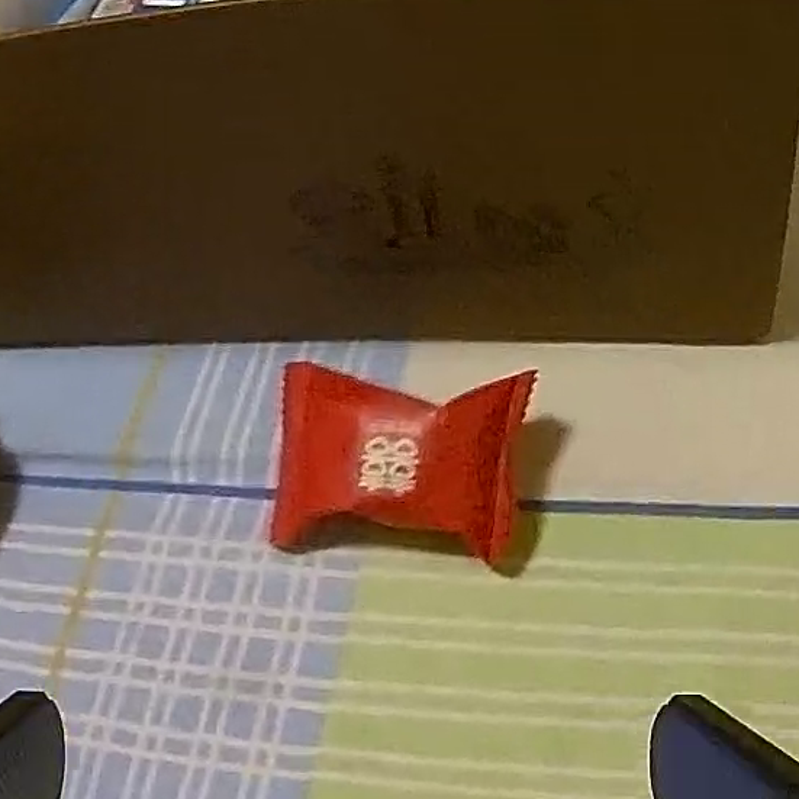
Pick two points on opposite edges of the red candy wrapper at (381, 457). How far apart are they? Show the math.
True size ≈ 6.0 cm
Endpoints: (281, 450), (511, 467)
Size in pixels = √((511 - 281)² + (467 - 450)²) = 231 px
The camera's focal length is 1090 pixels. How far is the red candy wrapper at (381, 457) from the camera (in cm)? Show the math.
Distance from the camera = focal length · true size / size in pixels = 1090 · 6.0 / 231 = 28.3 cm
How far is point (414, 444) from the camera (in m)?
0.260
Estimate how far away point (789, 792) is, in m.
0.093
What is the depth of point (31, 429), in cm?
31.8
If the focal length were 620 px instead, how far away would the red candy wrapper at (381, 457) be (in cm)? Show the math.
Distance from the camera = focal length · true size / size in pixels = 620 · 6.0 / 231 = 16.1 cm
